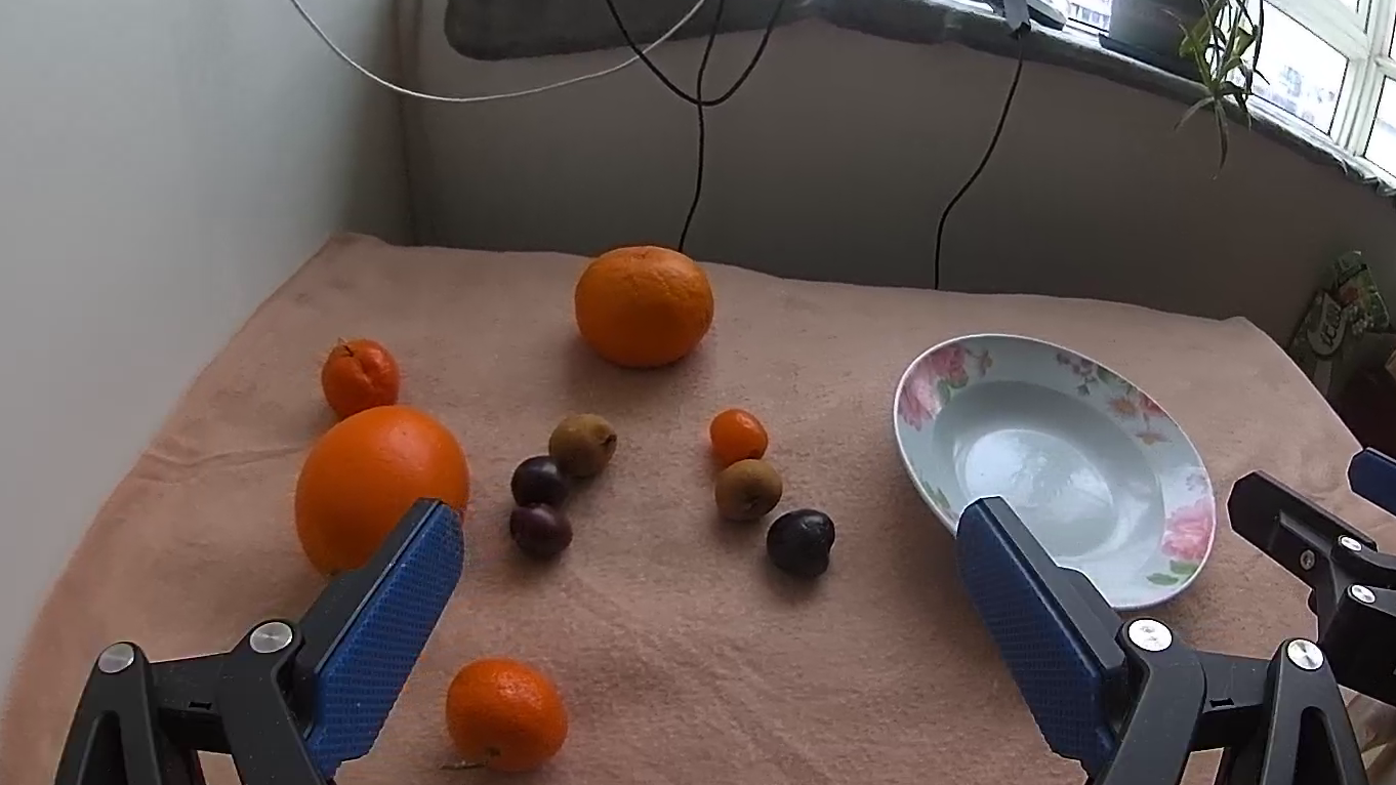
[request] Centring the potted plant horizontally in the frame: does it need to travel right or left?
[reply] left
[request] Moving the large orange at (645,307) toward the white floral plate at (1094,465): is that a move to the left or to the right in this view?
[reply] right
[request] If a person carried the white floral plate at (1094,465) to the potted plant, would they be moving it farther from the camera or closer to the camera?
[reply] farther
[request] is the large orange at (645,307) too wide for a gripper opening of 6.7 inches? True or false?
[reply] false
